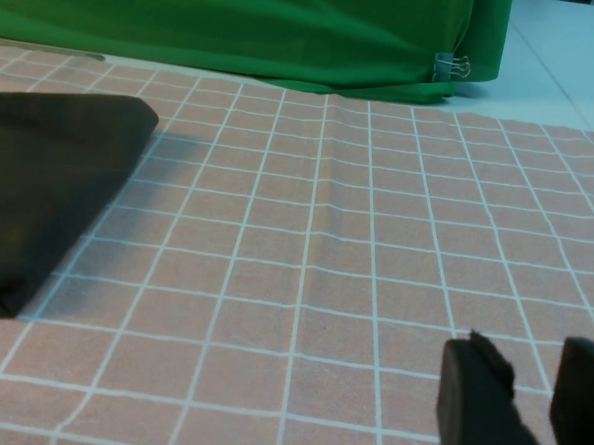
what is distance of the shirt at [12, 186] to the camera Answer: ~15.2 in
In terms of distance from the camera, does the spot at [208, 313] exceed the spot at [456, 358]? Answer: yes
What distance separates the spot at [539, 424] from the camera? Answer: ~11.5 in
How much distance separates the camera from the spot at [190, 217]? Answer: ~16.4 in
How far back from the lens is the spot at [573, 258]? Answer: ~16.7 in
